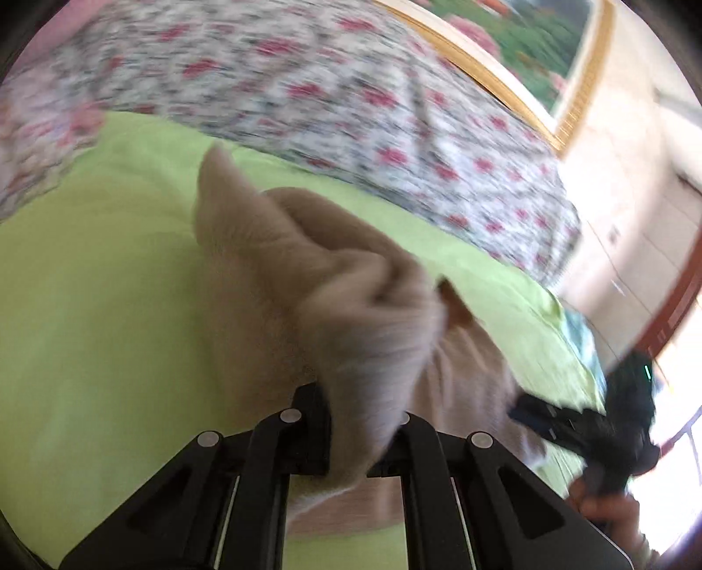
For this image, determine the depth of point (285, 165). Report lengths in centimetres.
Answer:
About 40.0 cm.
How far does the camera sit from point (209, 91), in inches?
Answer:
About 12.7 in from the camera.
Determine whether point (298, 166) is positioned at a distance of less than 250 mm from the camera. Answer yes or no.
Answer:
no
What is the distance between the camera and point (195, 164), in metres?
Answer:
0.336 m or so.
